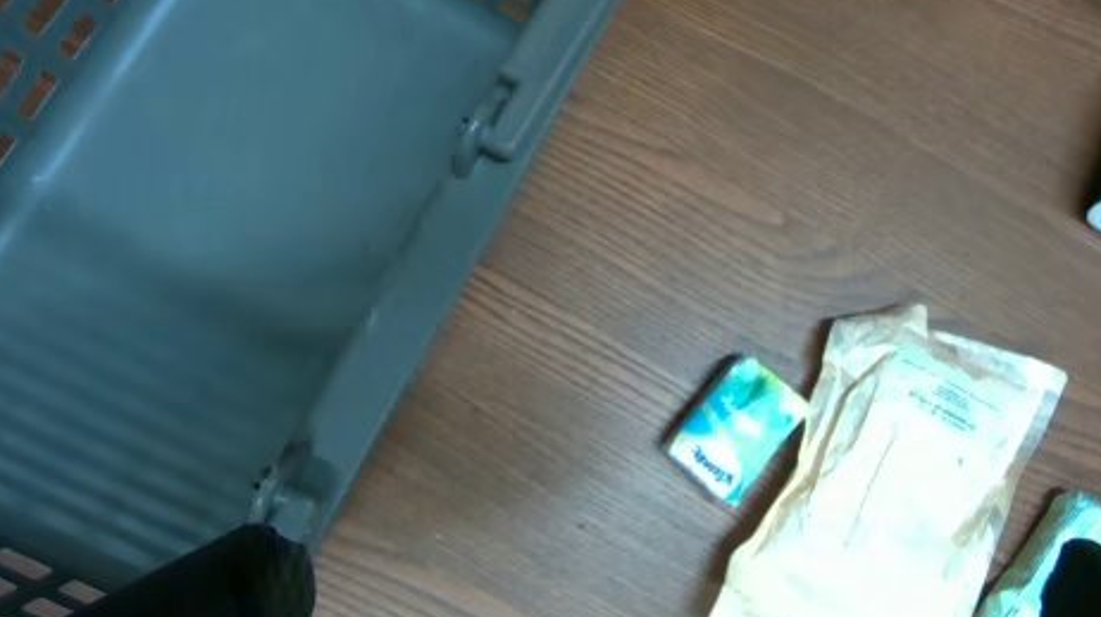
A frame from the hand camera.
**Does a 3cm opening suffice to grasp the small teal packet at (x=747, y=415) across its width? Write 1 for yes and 0 for no.**
0

**How long is the small teal packet at (x=747, y=415), as best you can tell? Reply in plain English.**
Estimated 7.3cm.

**Checking: how far is the small teal packet at (x=747, y=415) from the beige pouch at (x=859, y=570)? Reply in plain English.**
About 10.8cm, straight-line.

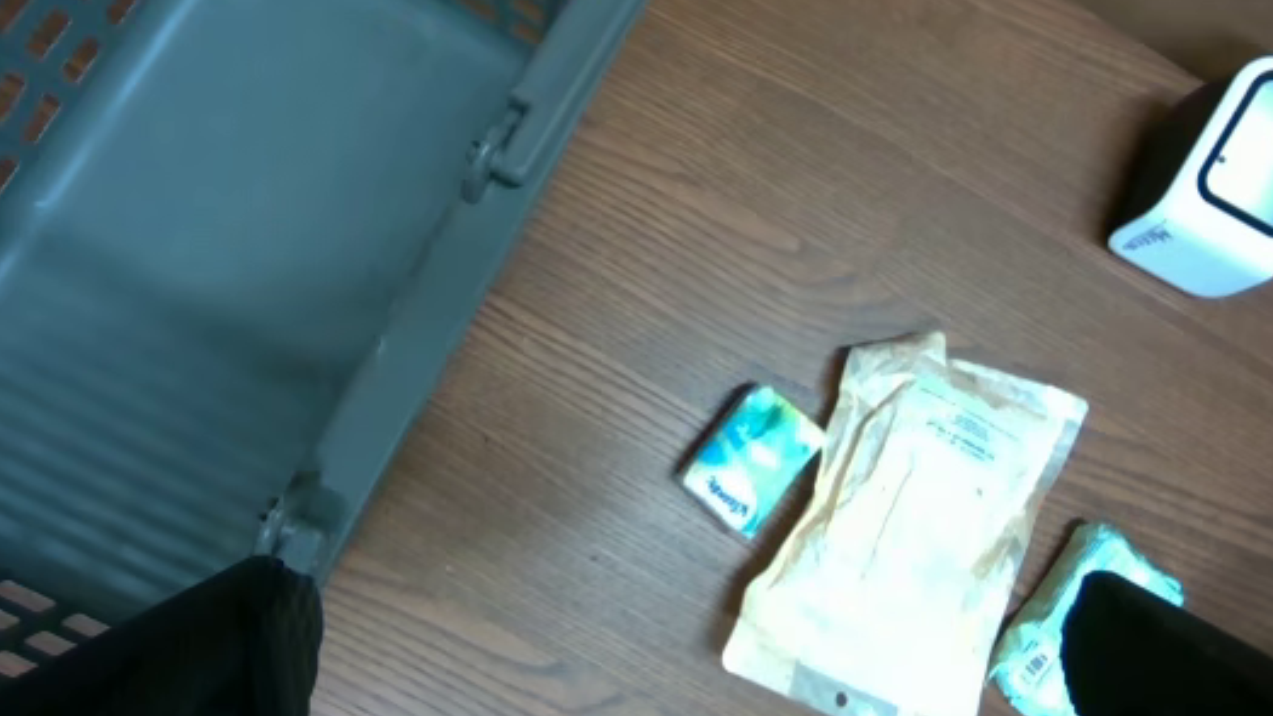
**Checking: how far is the small teal packet at (x=762, y=445) from the white barcode scanner at (x=1252, y=151)? Reply in plain English.**
About 33.7cm, straight-line.

